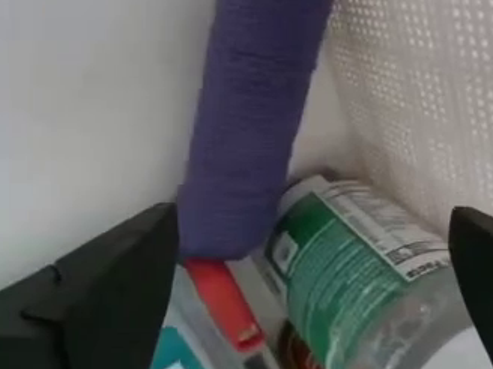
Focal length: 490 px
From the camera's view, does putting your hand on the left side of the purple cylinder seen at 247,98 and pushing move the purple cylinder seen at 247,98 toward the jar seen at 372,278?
yes

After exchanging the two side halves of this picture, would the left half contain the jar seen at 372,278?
yes

